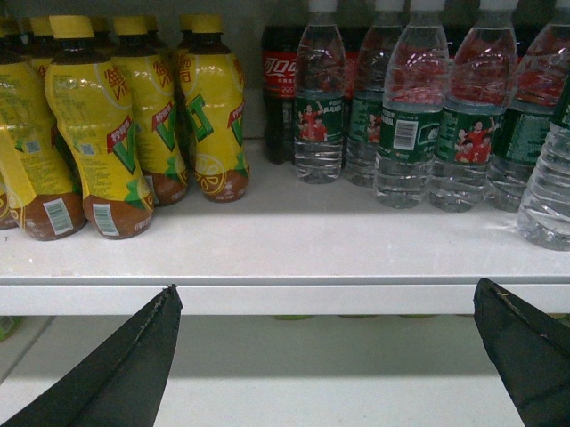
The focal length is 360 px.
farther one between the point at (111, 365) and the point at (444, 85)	the point at (444, 85)
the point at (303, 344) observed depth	56.8 centimeters
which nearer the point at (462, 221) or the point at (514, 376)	the point at (514, 376)
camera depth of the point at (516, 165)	39.2 centimeters
